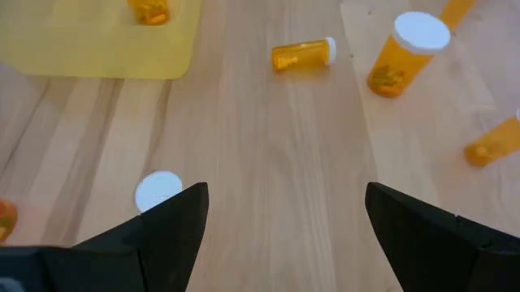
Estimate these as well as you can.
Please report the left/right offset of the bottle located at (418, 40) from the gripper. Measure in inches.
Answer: 4 inches right, roughly.
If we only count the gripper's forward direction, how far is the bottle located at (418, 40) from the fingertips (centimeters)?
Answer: Around 13 centimeters forward.
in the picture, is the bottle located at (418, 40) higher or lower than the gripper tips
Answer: In the picture, the bottle located at (418, 40) appears higher than the gripper tips.
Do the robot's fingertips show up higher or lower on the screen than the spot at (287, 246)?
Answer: In the picture, the robot's fingertips appear higher than the spot at (287, 246).
